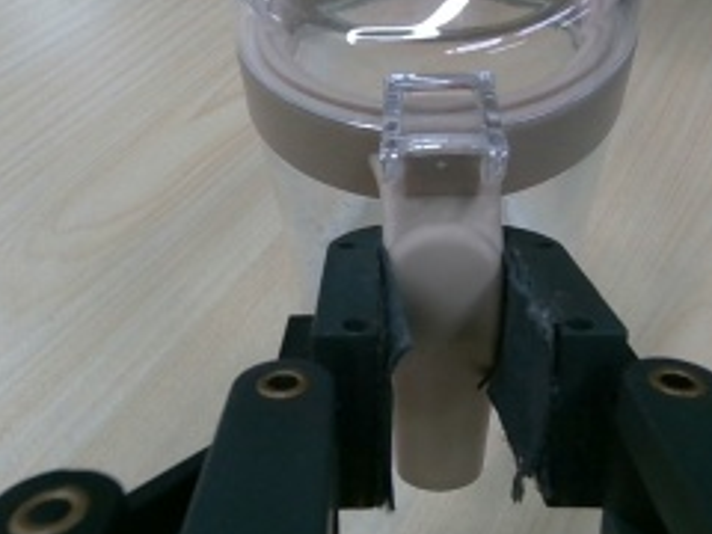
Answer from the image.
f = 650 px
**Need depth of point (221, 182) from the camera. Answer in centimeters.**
23.6 centimeters from the camera.

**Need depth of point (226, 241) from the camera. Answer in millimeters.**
Somewhere near 218 millimeters.

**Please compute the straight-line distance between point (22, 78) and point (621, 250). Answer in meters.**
0.260 meters or so.

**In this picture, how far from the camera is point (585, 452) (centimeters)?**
Roughly 7.7 centimeters from the viewpoint.

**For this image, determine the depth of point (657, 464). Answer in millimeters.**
61 millimeters.

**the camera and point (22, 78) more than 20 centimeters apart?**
Yep.

